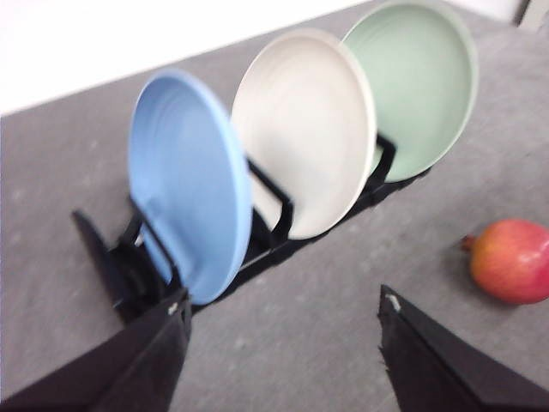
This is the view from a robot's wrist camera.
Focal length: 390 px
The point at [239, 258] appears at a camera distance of 299 mm.
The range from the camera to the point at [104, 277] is 321 mm.
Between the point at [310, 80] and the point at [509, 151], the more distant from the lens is the point at [509, 151].
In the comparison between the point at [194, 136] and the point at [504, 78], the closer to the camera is the point at [194, 136].
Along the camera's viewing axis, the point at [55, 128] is 588 mm out.
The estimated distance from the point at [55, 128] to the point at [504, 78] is 757 mm.
